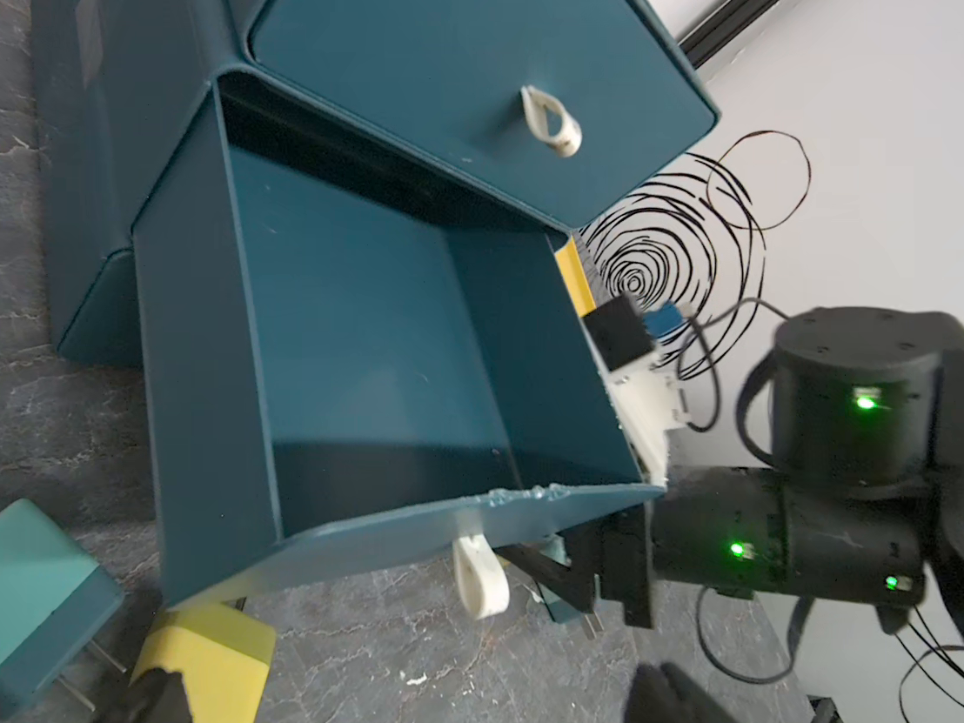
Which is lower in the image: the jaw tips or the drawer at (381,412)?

The jaw tips

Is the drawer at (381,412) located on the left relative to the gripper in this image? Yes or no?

Yes

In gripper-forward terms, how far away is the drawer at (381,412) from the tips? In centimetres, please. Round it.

14 centimetres

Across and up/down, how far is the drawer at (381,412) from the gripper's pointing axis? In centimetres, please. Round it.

1 centimetre to the left, 4 centimetres down

